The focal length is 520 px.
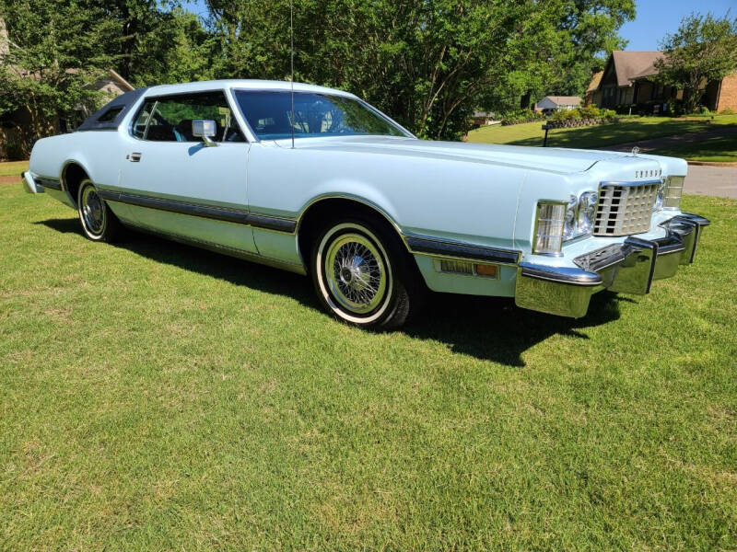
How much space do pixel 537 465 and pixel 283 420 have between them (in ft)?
3.70

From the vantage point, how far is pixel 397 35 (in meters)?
12.5

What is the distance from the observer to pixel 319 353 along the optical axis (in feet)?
10.1

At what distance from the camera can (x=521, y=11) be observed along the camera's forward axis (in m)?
11.3

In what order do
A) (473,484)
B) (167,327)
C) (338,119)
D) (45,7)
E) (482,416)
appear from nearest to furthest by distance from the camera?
(473,484), (482,416), (167,327), (338,119), (45,7)

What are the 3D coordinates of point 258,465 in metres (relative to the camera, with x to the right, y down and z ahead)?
(-0.45, 0.77, 2.13)

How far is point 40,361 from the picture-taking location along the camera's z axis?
300cm

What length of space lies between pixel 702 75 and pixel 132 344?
43.1 m

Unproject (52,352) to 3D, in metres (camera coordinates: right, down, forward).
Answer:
(-1.88, 0.46, 3.10)

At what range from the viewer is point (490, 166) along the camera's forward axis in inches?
107

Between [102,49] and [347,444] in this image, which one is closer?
[347,444]

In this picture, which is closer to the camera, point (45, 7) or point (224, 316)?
point (224, 316)

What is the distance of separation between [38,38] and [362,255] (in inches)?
930

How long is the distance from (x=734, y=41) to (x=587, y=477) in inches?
1669

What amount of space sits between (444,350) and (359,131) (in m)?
2.12

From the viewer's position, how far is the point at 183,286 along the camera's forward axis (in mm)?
4312

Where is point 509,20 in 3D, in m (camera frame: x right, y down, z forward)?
(3.12, -5.63, 11.52)

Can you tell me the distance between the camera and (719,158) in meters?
15.5

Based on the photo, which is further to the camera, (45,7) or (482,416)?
(45,7)

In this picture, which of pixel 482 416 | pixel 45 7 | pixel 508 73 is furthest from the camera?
pixel 45 7

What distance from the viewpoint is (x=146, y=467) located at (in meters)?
2.12

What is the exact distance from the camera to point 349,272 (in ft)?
11.2

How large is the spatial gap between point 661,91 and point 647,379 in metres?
49.8
